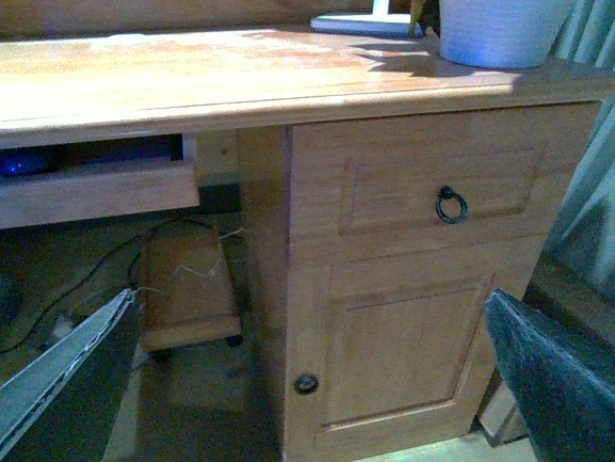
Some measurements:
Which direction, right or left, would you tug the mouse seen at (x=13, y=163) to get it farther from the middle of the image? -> left
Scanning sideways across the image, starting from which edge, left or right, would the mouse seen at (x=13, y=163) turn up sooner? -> left
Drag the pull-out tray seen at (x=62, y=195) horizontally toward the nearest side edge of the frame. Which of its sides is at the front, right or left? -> left
